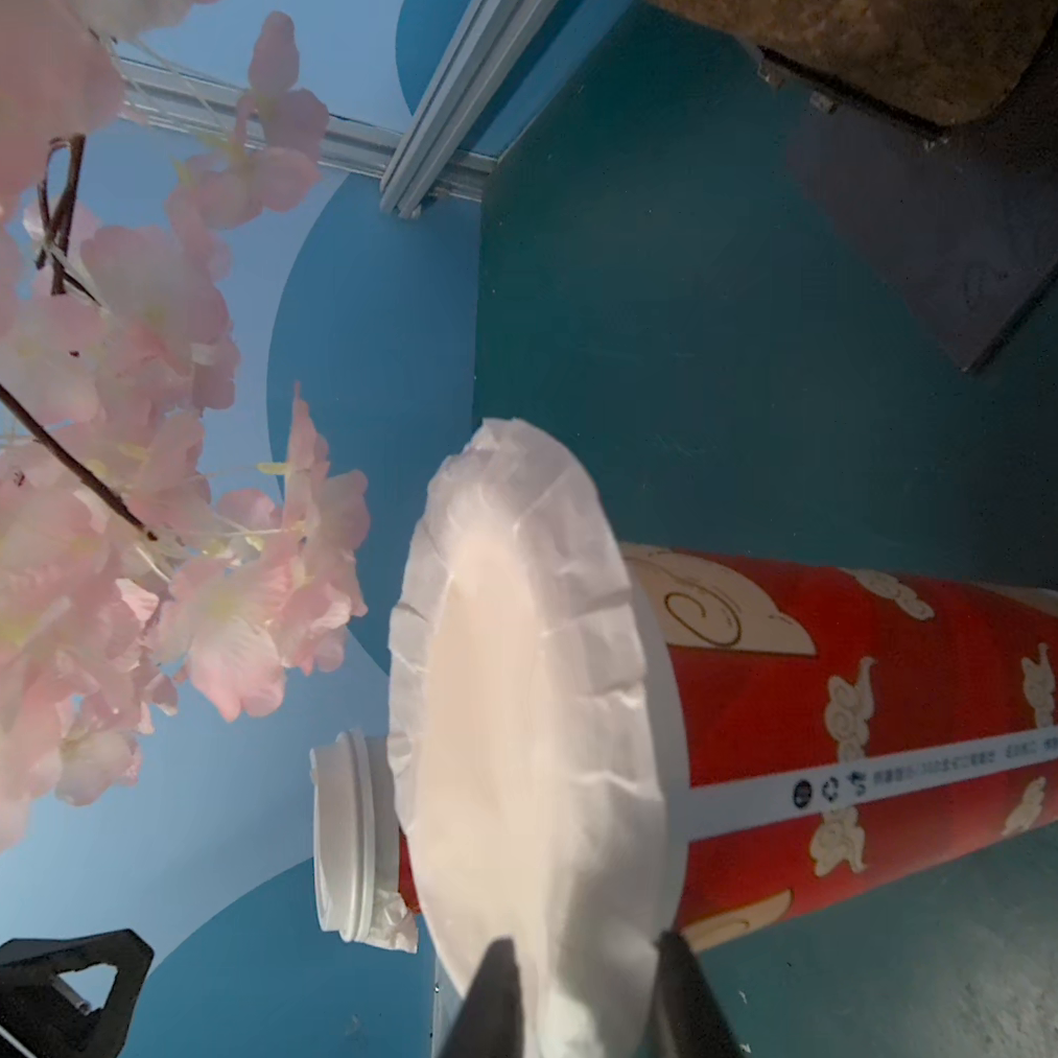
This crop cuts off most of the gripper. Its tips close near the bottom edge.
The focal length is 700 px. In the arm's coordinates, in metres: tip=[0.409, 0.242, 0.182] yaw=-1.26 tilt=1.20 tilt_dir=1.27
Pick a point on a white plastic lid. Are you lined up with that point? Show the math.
White plastic lid: at (356, 831)
Where the gripper would land if lowered vertically: (569, 1005)
Offset right in the image ≈ -0.228 m
Offset up in the image ≈ -0.019 m (measured parallel to the ground, though from here the point appears above the landing spot)
Image right, in the arm's axes = (cos(yaw), sin(yaw)) = (cos(-1.26), sin(-1.26)) = (0.306, -0.952)
Image up, in the arm's axes = (-sin(yaw), cos(yaw)) = (0.952, 0.306)
Move = offset right * image right + offset up * image up = -0.228 * (0.306, -0.952) + (-0.019) * (0.952, 0.306) = (-0.088, 0.211) m
Target = tip + move = (0.409, 0.242) + (-0.088, 0.211) = (0.321, 0.453) m
Length of the move = sqrt((-0.088)^2 + 0.211^2) = 0.229 m
Lined up (within 0.02 m)? 0.229 >= 0.02, so no
